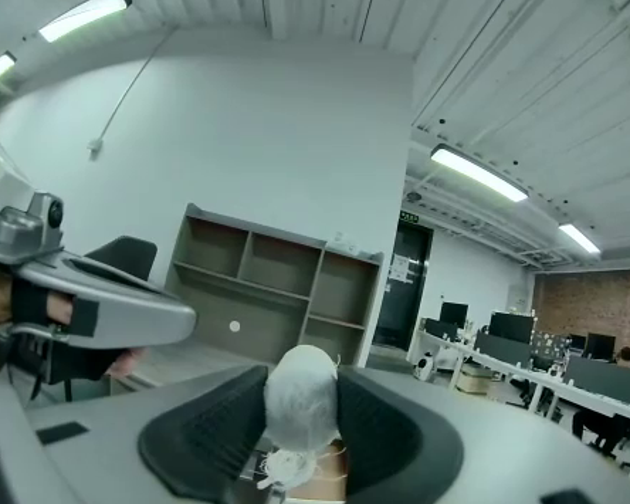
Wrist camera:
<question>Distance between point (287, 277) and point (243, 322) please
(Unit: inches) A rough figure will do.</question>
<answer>12</answer>
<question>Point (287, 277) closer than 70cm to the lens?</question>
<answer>no</answer>
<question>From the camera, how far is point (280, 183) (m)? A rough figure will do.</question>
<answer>1.02</answer>
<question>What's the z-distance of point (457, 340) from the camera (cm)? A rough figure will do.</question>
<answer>261</answer>
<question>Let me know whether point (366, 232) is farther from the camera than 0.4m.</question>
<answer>yes</answer>
